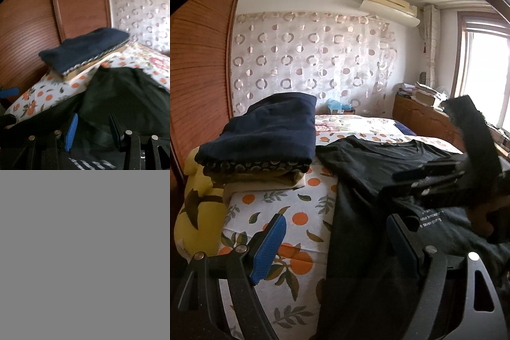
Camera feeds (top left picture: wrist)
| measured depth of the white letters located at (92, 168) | 8.9 centimetres. |
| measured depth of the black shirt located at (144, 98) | 15.9 centimetres. |
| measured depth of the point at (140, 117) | 13.3 centimetres. |
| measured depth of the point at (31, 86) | 65.2 centimetres. |
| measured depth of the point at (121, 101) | 16.6 centimetres. |
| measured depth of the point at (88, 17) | 71.4 centimetres. |
